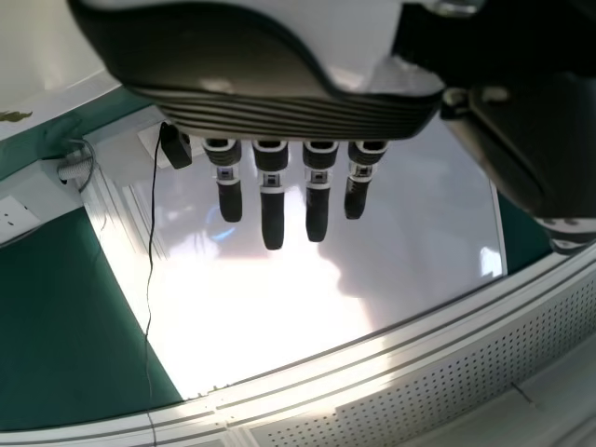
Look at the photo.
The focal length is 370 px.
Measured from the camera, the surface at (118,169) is 49.0 cm away.
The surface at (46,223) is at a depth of 49.8 cm.
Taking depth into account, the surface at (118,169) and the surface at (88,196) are 8.4 cm apart.
